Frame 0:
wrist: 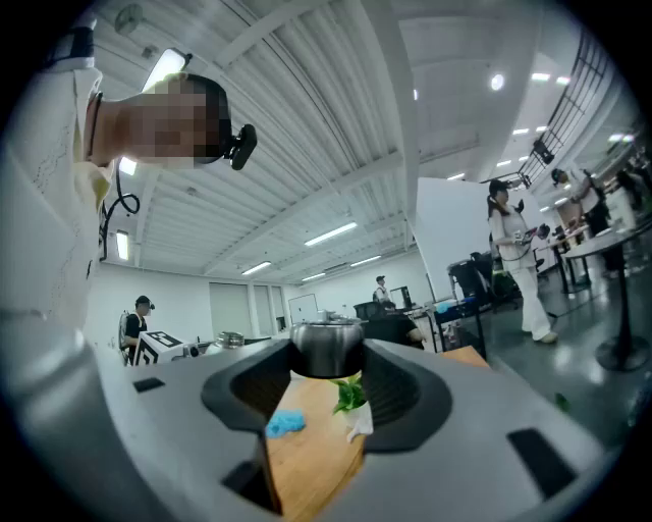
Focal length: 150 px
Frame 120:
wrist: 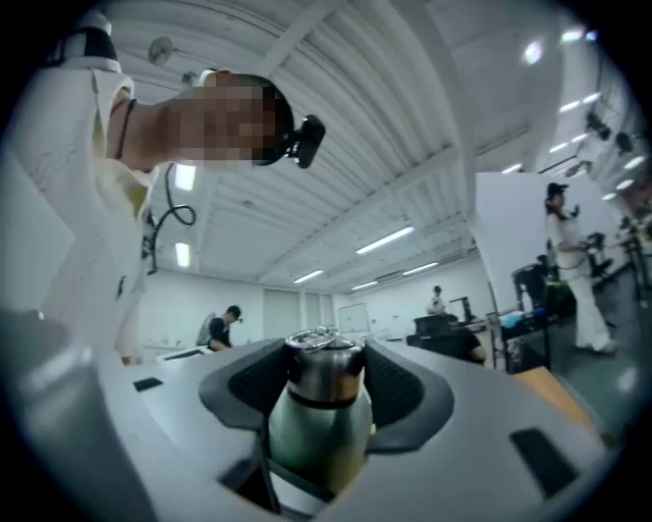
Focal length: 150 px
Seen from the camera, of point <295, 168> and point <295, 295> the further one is point <295, 295>.
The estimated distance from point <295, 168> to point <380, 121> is 1.04 m.
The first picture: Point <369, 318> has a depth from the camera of 1.38 m.
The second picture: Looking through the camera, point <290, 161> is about 1.50 m away.
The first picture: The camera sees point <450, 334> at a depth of 1.43 m.
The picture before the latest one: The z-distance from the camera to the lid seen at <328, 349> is 0.09 m.
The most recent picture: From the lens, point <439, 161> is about 1.42 m away.
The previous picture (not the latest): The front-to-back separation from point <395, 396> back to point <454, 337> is 1.35 m.
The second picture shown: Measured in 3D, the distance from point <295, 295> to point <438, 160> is 4.95 m.
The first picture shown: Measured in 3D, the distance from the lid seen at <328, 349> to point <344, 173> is 2.45 m.
